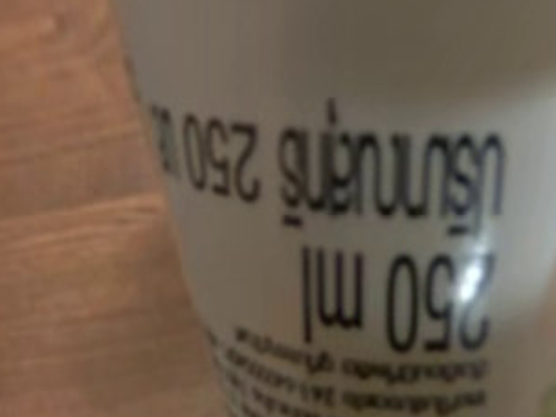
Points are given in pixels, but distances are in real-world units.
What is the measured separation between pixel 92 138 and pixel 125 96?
0.035 metres

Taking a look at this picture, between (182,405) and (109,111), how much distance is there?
7.98 inches

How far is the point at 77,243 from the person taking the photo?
0.423m

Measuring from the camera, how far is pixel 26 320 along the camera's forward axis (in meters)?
0.434

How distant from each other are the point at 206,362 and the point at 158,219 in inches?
4.02

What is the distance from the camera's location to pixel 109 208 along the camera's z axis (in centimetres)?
41.8

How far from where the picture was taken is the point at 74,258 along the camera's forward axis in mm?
425

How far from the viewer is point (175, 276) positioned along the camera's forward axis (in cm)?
41.8

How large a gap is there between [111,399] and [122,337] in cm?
4.4

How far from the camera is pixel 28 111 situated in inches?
16.44

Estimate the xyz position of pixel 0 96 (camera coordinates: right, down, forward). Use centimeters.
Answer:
(-17.4, -7.2, 41.9)

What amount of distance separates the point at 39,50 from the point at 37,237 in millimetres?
121

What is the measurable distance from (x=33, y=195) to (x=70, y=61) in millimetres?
91

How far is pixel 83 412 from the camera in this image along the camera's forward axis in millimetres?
437

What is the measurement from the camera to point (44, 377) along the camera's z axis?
43.7 centimetres

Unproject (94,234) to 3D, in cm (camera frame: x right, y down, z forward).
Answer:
(-11.8, 1.7, 42.1)

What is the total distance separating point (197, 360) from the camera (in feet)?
1.387

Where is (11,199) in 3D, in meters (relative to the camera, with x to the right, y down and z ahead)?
(-0.170, -0.006, 0.426)
